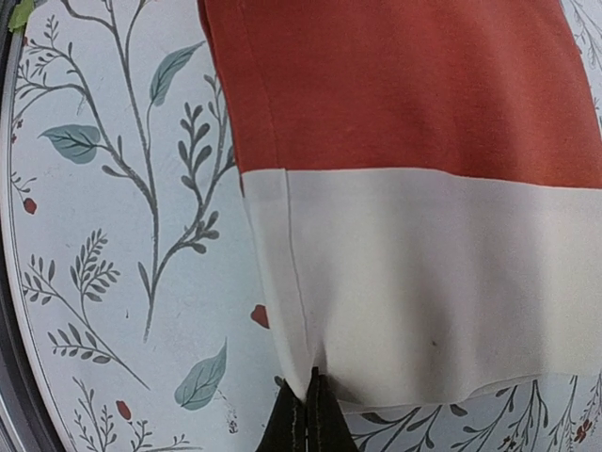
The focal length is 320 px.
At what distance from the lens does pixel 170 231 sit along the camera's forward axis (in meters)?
0.097

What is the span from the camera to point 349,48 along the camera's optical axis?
9.7cm

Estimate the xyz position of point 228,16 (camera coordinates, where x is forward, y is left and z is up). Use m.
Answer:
(0.096, 0.027, 0.074)

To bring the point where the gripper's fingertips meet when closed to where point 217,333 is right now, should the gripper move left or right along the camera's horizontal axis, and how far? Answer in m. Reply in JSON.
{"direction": "left", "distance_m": 0.028}

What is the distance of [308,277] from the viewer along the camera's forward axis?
0.099 metres

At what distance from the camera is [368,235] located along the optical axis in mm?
99

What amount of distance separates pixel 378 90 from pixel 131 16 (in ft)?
0.339

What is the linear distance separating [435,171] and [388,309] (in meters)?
0.047

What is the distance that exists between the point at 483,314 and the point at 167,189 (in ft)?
0.381

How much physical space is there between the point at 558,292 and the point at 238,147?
130 mm

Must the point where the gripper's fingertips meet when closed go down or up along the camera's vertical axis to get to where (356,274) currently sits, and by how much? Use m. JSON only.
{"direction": "up", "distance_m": 0.037}

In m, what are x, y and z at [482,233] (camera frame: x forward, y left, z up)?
(0.099, -0.062, -0.003)

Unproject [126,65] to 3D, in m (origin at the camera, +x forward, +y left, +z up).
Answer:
(0.098, 0.066, 0.060)

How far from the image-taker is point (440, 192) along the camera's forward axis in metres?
0.099

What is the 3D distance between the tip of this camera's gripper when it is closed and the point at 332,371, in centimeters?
1.0

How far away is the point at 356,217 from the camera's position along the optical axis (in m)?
0.099

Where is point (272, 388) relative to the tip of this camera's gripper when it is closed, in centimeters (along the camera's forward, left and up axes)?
(0.3, 1.1, -0.2)

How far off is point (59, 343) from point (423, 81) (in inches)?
6.54

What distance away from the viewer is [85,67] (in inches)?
3.86

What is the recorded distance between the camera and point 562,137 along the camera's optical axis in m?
0.095

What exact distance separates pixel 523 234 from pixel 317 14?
4.24 inches

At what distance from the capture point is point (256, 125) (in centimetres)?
9.9
